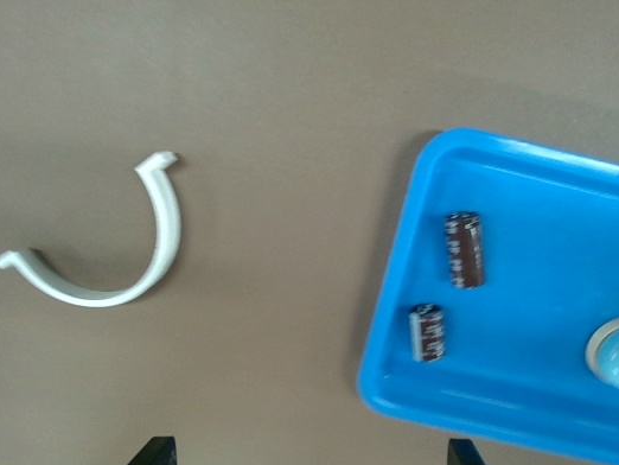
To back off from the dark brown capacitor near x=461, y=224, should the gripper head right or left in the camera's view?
Left
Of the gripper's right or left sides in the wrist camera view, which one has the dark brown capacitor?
Right
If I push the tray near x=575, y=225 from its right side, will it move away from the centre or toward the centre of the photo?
Toward the centre
